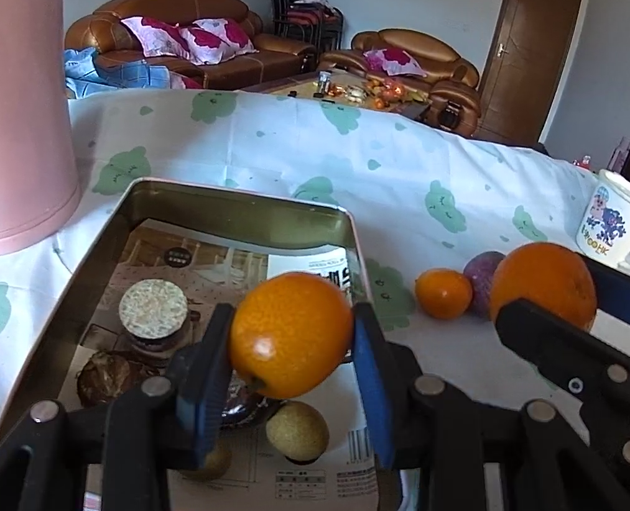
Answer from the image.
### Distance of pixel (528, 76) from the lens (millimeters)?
3396

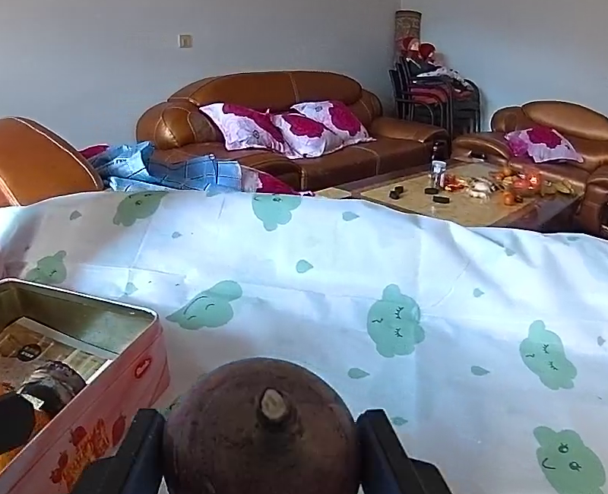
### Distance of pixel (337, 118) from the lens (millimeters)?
3044

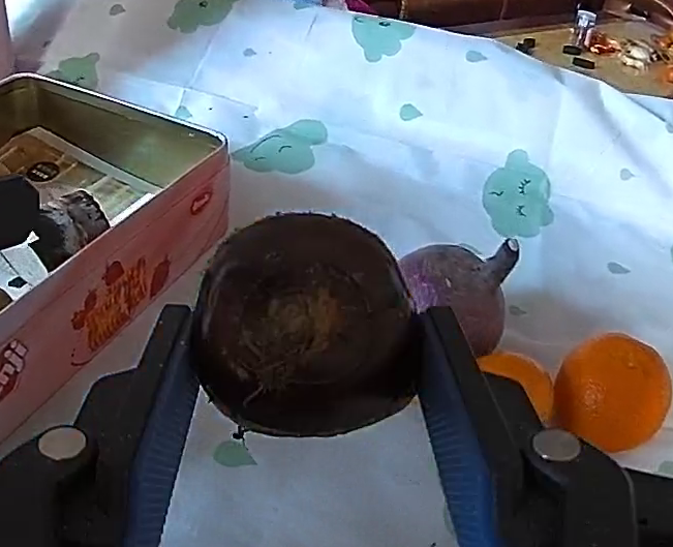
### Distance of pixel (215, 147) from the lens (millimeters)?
296

